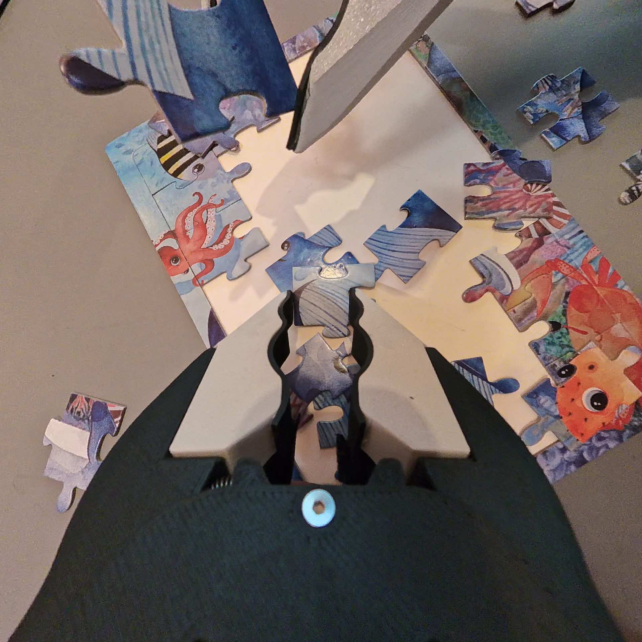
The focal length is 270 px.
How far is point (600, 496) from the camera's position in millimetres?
134

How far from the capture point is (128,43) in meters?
0.062

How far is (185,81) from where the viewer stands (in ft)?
0.230

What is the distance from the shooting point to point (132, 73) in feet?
0.207

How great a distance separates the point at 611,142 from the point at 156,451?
0.863 ft

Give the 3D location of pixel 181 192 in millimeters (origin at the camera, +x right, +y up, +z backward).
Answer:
(-88, 80, -169)

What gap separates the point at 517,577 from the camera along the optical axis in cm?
4.1

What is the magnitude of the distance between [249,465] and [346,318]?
104mm

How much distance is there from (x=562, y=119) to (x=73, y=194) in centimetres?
30.5

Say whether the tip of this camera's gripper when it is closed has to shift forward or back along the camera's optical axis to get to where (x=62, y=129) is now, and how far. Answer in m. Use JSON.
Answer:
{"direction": "forward", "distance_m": 0.028}

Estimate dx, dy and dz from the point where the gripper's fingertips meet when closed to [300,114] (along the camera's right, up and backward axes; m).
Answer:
(-0.007, 0.054, 0.061)

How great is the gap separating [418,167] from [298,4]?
14.2 centimetres

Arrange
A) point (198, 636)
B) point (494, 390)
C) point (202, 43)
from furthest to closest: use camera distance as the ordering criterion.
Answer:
point (494, 390) → point (202, 43) → point (198, 636)

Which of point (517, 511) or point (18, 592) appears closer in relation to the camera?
point (517, 511)

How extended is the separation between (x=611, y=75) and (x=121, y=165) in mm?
307

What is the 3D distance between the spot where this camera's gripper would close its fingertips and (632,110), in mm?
212

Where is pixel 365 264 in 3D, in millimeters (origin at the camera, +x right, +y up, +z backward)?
(26, 33, -156)

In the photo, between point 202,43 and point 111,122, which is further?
point 111,122

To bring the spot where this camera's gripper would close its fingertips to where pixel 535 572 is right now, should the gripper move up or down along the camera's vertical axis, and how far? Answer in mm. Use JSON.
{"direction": "down", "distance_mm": 54}

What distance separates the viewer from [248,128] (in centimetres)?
17.2

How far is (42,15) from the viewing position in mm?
193

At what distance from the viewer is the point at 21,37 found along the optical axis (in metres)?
0.192

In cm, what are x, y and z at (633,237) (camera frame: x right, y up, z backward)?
(17.3, 4.6, -14.9)

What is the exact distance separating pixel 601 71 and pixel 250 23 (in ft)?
0.709

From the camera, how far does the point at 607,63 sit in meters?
0.162

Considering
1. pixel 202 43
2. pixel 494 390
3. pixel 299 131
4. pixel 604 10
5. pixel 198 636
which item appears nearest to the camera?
pixel 198 636

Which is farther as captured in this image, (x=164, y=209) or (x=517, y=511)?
(x=164, y=209)
